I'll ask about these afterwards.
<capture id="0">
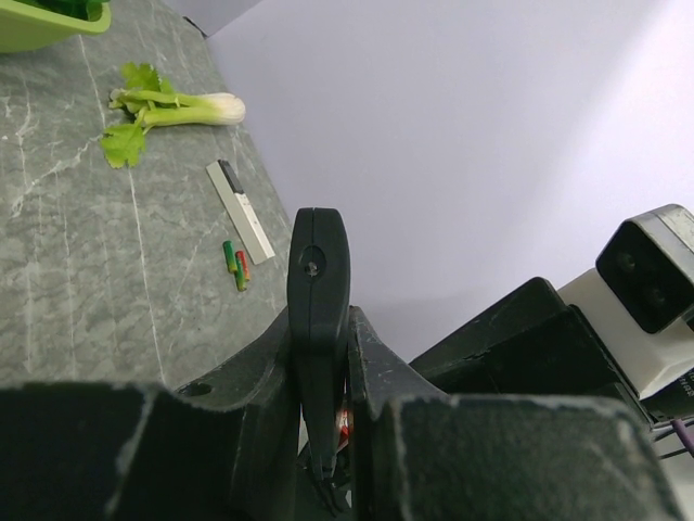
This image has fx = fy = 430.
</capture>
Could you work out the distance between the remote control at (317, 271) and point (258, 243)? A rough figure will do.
50 centimeters.

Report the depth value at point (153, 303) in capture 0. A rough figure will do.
38 centimeters.

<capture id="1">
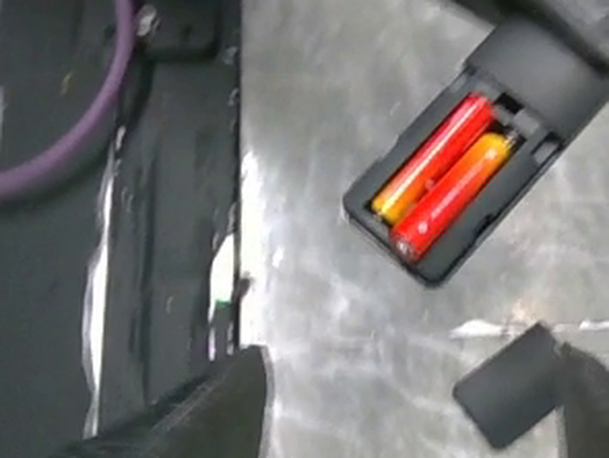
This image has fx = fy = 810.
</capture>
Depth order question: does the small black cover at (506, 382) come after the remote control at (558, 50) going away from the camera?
Yes.

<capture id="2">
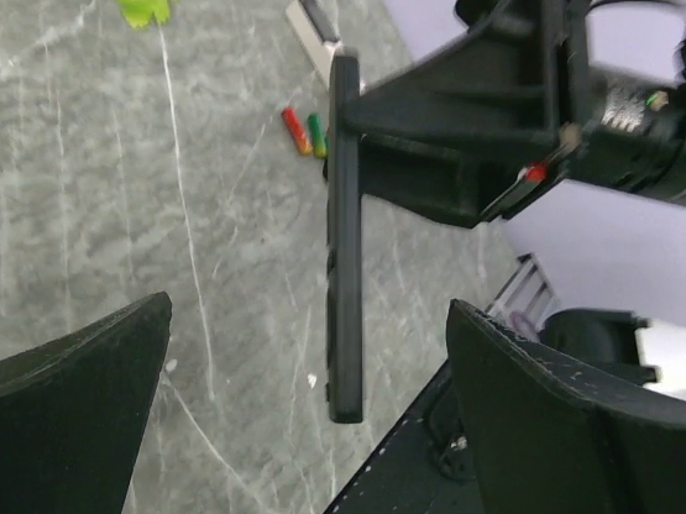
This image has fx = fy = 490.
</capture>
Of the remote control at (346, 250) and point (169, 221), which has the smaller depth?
The remote control at (346, 250).

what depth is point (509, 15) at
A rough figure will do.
20 centimeters.

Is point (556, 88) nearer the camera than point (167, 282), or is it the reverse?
Point (556, 88).

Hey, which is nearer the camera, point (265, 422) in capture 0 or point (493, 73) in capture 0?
Point (265, 422) in capture 0.

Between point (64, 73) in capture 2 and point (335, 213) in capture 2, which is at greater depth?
Point (64, 73) in capture 2.

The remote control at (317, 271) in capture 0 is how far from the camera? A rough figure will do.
9 centimeters.

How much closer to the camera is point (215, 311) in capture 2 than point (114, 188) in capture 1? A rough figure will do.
12 centimeters.

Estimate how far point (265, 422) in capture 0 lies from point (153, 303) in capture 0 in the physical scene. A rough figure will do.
35 centimeters.

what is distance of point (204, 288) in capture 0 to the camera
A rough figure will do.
46 centimeters.

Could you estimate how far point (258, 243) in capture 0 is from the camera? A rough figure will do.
58 centimeters.

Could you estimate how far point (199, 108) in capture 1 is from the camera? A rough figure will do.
44 centimeters.

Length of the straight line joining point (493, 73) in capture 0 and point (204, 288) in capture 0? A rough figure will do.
62 centimeters.

